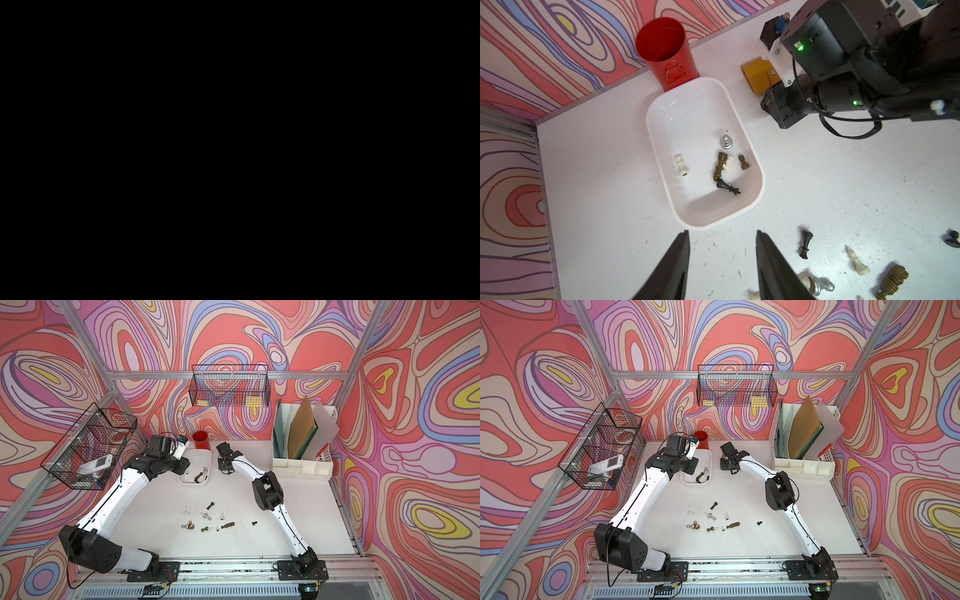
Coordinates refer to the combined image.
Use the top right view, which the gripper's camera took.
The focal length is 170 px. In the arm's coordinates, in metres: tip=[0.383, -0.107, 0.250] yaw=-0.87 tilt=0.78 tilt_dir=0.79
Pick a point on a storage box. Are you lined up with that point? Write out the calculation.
Storage box: pixel (705, 215)
Spot straight below the gripper: (731, 217)
Offset right in the image ≈ -0.052 m
Offset up in the image ≈ -0.001 m
Image right, in the arm's axes = (cos(yaw), sin(yaw)) = (cos(-0.87), sin(-0.87)) = (0.645, -0.764)
Image up, in the arm's axes = (-sin(yaw), cos(yaw)) = (0.764, 0.645)
Move = offset right * image right + offset up * image up = -0.052 * (0.645, -0.764) + (-0.001) * (0.764, 0.645) = (-0.034, 0.039) m
Target = tip + move = (0.383, -0.107) + (-0.034, 0.039) = (0.349, -0.068) m
Length of the move = sqrt((-0.034)^2 + 0.039^2) = 0.052 m
Lined up (within 0.02 m)? 0.052 >= 0.02, so no
